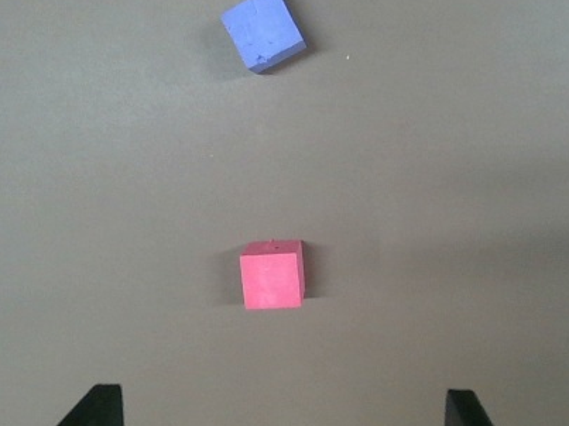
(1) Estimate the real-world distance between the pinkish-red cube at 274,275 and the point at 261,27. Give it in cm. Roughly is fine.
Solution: 25
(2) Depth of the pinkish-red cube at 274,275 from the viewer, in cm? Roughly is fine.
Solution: 57
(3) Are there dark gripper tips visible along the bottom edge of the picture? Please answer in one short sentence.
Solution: Yes, dark gripper tips are visible along the bottom edge.
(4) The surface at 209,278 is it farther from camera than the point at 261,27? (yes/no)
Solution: yes
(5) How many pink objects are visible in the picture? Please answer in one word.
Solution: One
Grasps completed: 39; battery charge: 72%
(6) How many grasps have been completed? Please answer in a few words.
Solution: 39 grasps
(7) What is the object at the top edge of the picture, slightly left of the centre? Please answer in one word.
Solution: Cube
